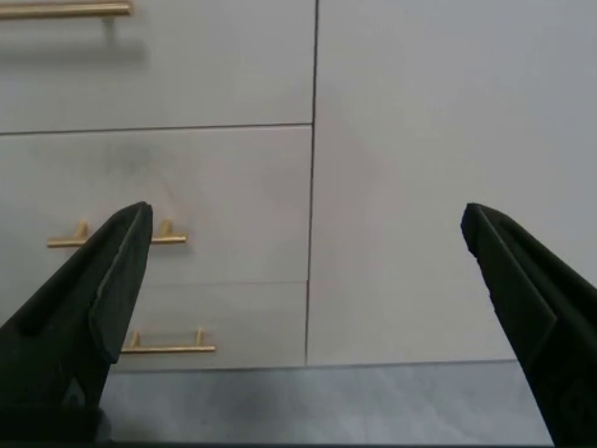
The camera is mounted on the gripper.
the spot at pixel x=457, y=40 observed depth: 33.7 cm.
farther object (the spot at pixel x=250, y=307 | the spot at pixel x=27, y=266): The spot at pixel x=250, y=307.
farther from viewpoint the spot at pixel x=204, y=298 vs the spot at pixel x=203, y=409: The spot at pixel x=203, y=409.
the spot at pixel x=237, y=306 depth: 58.8 cm.
direct distance the spot at pixel x=204, y=298–the spot at pixel x=27, y=266: 22.3 cm.
camera range to the spot at pixel x=252, y=213: 45.8 cm.
measured distance the spot at pixel x=457, y=40 to the spot at pixel x=250, y=307: 42.1 cm.
